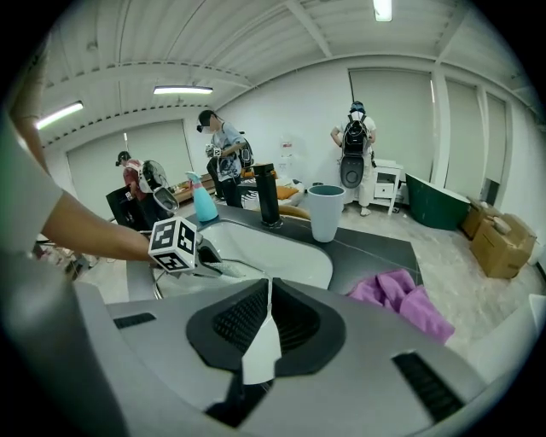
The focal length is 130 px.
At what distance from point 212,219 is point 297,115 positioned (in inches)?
116.74

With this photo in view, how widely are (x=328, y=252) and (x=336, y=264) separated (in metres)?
0.038

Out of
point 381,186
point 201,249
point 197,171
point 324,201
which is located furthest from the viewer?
point 197,171

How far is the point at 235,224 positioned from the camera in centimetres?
44.6

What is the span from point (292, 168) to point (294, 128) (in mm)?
916

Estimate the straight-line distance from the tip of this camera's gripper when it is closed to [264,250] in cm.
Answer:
26.8

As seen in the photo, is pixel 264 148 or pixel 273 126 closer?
pixel 273 126

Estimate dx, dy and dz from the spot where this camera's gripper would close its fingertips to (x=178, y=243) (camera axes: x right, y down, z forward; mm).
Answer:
(-156, -5, 83)

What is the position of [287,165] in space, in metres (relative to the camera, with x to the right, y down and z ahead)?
(0.283, -1.083, 2.631)

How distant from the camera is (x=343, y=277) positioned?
206 millimetres

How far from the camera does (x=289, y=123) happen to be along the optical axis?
2.511 meters

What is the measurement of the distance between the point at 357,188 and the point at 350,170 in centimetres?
44.5

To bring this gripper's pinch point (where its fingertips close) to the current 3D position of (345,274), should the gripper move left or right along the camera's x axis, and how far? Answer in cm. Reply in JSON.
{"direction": "right", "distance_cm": 14.2}

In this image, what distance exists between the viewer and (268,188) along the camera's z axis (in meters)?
0.354

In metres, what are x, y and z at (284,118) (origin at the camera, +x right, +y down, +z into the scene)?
(0.244, -2.228, 2.520)

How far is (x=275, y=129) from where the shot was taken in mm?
2747

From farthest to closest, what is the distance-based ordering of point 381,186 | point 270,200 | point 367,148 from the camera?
point 381,186
point 367,148
point 270,200

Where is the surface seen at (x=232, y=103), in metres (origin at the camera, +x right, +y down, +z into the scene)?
(-1.227, -3.333, 3.007)

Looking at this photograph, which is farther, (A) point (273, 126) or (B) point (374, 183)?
(A) point (273, 126)

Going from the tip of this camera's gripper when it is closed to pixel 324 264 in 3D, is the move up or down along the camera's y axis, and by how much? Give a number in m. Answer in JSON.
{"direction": "down", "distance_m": 0.053}

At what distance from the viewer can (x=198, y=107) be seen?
314.1cm

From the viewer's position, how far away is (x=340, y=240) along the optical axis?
297 millimetres

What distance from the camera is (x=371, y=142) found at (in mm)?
1322

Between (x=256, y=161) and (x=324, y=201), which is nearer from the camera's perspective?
(x=324, y=201)

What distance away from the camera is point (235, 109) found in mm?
3057

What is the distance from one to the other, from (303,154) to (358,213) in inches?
67.55

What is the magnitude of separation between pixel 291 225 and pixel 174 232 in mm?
297
